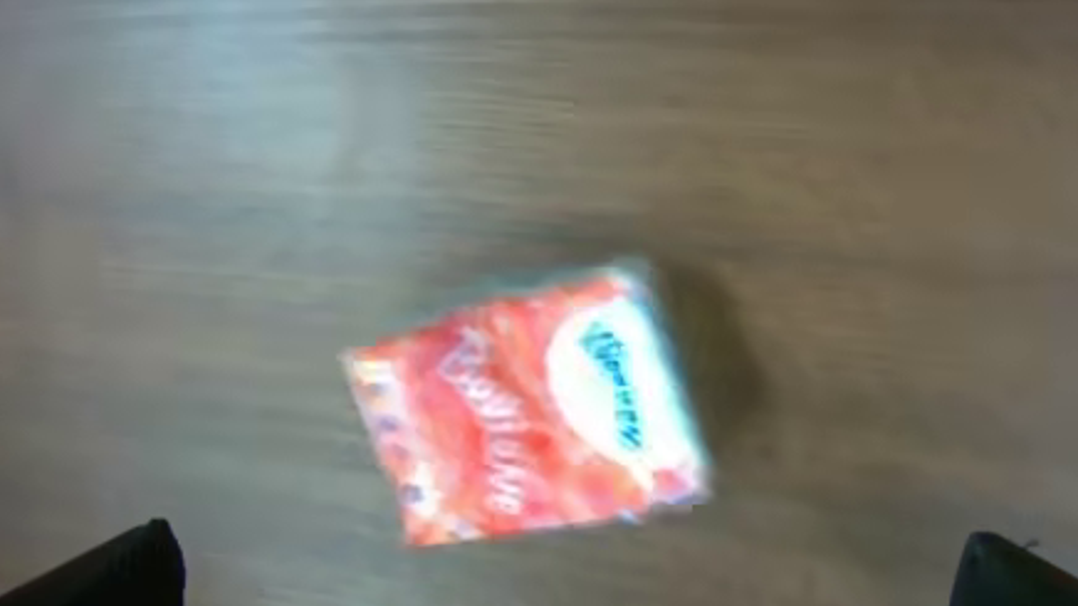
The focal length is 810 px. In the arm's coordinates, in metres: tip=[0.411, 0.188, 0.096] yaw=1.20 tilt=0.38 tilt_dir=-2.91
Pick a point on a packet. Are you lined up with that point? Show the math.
Packet: at (525, 406)
Spot straight below the gripper: (646, 399)
Error right in the image ≈ -0.026 m
Error up in the image ≈ -0.004 m
Image right, in the arm's axes = (cos(yaw), sin(yaw)) = (cos(1.20), sin(1.20)) = (0.362, 0.932)
Image up, in the arm's axes = (-sin(yaw), cos(yaw)) = (-0.932, 0.362)
Move = error right × image right + error up × image up = -0.026 × (0.362, 0.932) + (-0.004) × (-0.932, 0.362) = (-0.006, -0.026) m
New position = tip + move = (0.411, 0.188) + (-0.006, -0.026) = (0.405, 0.162) m
Length of the move = √((-0.006)² + (-0.026)²) = 0.027 m
Lined up (within 0.02 m)? 0.027 ≥ 0.02, so no
